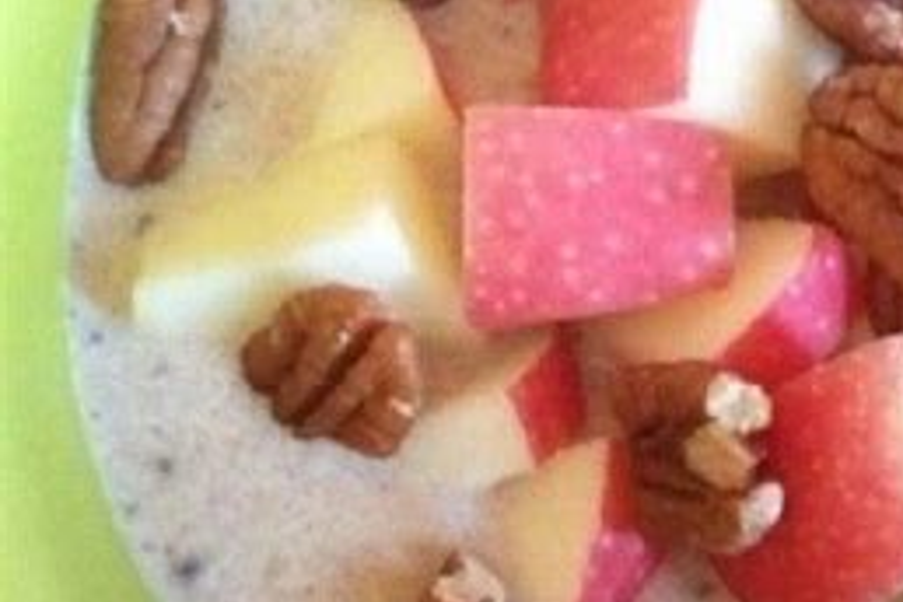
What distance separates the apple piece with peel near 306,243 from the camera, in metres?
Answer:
0.450 metres
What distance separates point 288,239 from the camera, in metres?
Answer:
0.451 metres
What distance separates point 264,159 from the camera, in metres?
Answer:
0.466 metres
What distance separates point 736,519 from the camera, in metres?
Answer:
0.442 metres
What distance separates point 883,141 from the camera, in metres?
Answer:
0.448 metres
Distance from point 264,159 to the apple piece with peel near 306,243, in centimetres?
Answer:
1.9 centimetres
